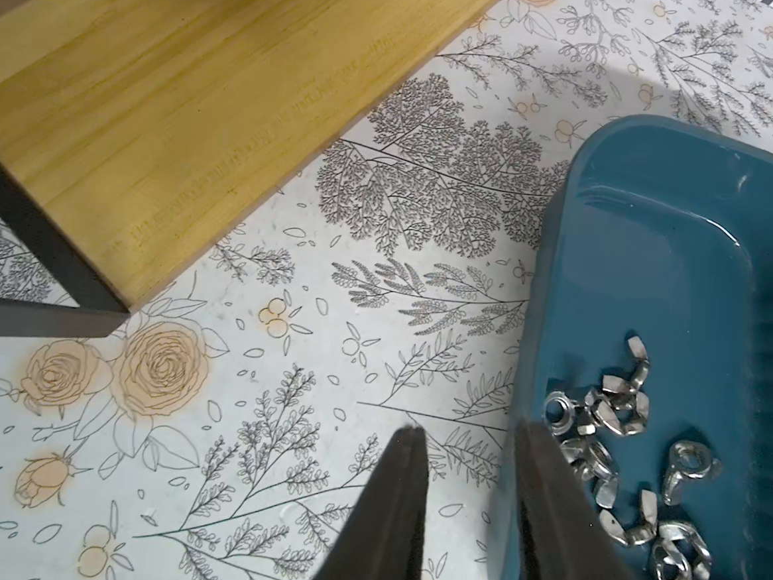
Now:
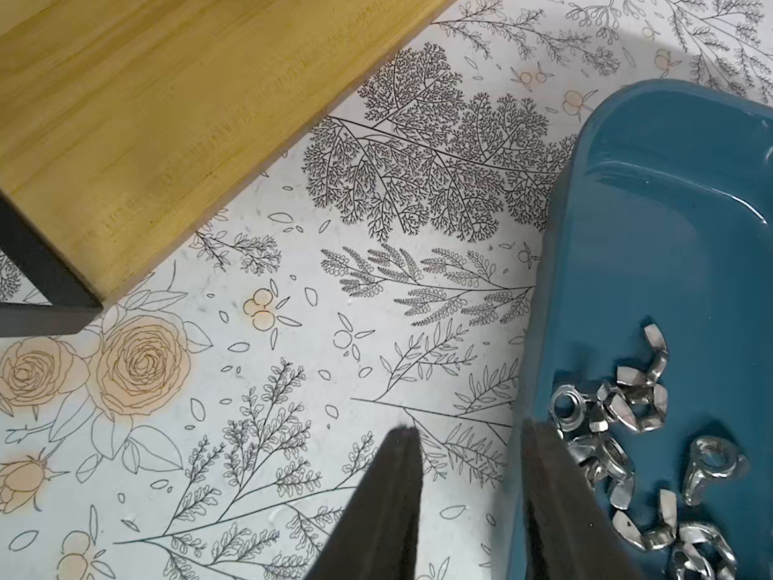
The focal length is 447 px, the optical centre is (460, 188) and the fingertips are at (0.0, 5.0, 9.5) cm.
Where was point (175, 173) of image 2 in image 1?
[198, 189]
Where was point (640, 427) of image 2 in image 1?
[624, 431]
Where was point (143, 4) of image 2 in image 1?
[172, 32]
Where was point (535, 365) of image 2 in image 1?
[529, 373]
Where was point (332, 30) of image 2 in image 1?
[346, 61]
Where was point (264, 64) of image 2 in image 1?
[283, 90]
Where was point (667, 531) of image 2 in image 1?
[648, 528]
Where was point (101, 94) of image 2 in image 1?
[131, 114]
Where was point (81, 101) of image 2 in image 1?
[113, 120]
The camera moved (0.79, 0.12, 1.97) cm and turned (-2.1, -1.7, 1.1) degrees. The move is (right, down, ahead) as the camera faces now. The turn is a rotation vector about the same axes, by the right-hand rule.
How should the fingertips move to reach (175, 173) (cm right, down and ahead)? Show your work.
In image 1: (198, 189)
Lens distortion: small
Without the rotation = (198, 189) rotated by (2.1, 1.7, -1.1) degrees = (215, 178)
Parallax in x = 215 - 175 = 40 px
Pixels from centre = 215 - 460 = -245 px
Depth = (focal length * move right - pixels from centre * move ahead) / parallax = (447 * 0.79 - (-245) * 1.97) / 40 = (353.13 - (-482.65)) / 40 = 835.78 / 40 = 20.9 cm
Right of the camera = (x - centre x) * depth / focal length = (175 - 460) * 20.9 / 447 = -13.3 cm
Down from the camera = (y - centre y) * depth / focal length = (173 - 188) * 20.9 / 447 = -0.7 cm
Offset = (right, down, depth) - fingertips = (-13.3, -0.7, 20.9) - (0.0, 5.0, 9.5) = (-13.3, -5.7, 11.4) cm
If I closed now, would that point be between the fingertips? no
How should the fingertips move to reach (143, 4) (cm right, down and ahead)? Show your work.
In image 1: (172, 32)
Lens distortion: small
Without the rotation = (172, 32) rotated by (2.1, 1.7, -1.1) degrees = (184, 22)
Parallax in x = 184 - 143 = 41 px
Pixels from centre = 184 - 460 = -276 px
Depth = (focal length * move right - pixels from centre * move ahead) / parallax = (447 * 0.79 - (-276) * 1.97) / 41 = (353.13 - (-543.72)) / 41 = 896.85 / 41 = 21.9 cm
Right of the camera ≈ -15.6 cm
Down from the camera ≈ -8.4 cm
Offset = (right, down, depth) - fingertips = (-15.6, -8.4, 21.9) - (0.0, 5.0, 9.5) = (-15.6, -13.4, 12.4) cm
If I closed now, would that point be between the fingertips? no
